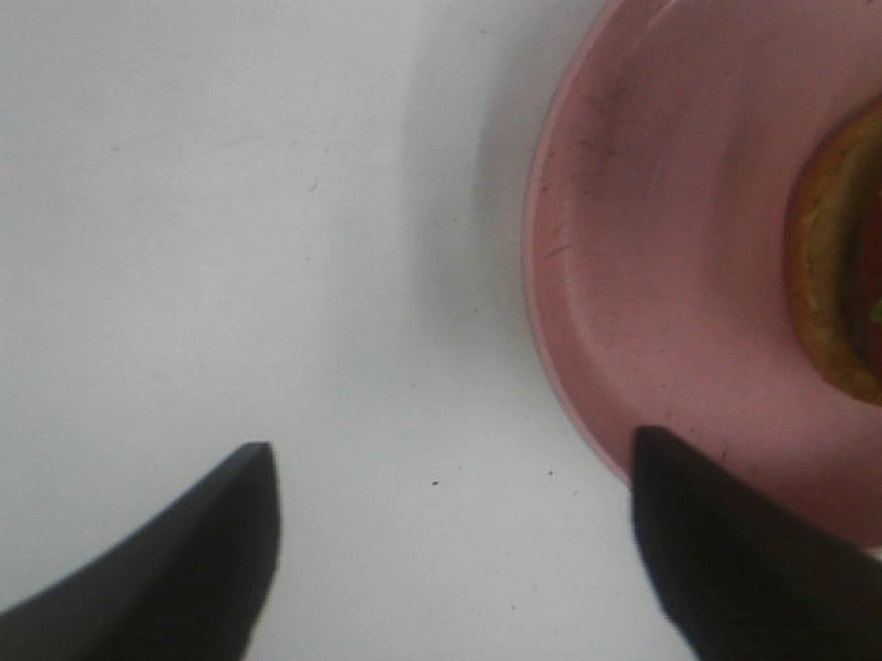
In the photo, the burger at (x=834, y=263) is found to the right of the gripper.
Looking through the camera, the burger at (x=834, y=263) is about 20cm away.
